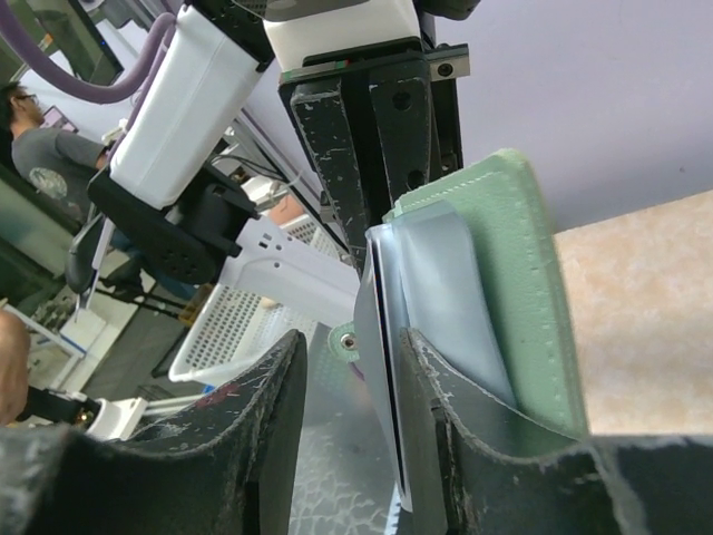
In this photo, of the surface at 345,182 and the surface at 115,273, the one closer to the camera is the surface at 345,182.
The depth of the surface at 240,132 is 734 mm.
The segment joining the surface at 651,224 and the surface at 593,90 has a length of 177 mm.
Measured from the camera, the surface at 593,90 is 570 mm away.
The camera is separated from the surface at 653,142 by 592 mm.
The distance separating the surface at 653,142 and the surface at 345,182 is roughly 554 mm.
